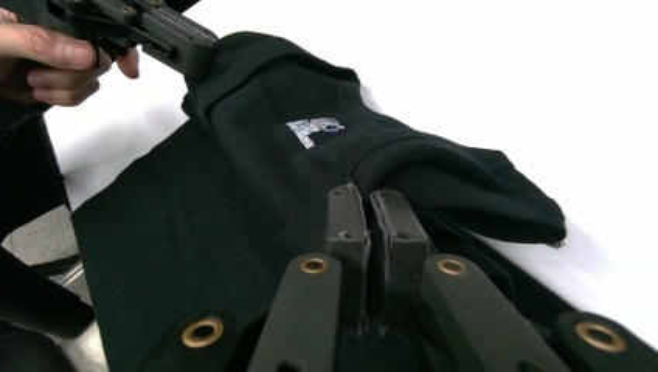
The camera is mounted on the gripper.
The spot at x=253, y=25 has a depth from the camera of 373 millimeters.
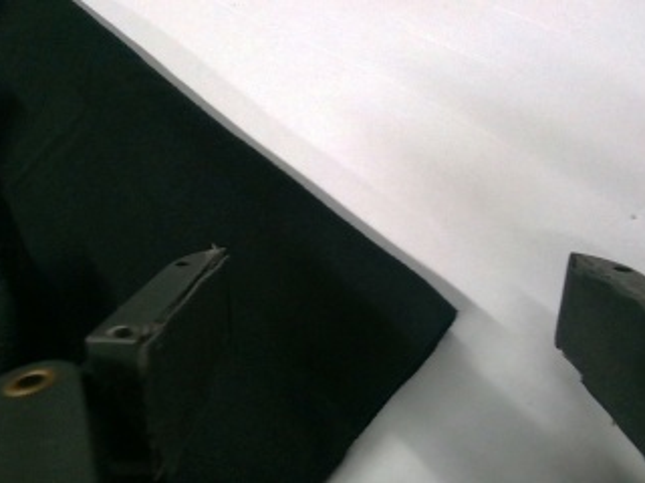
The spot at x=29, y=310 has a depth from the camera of 141 millimeters.
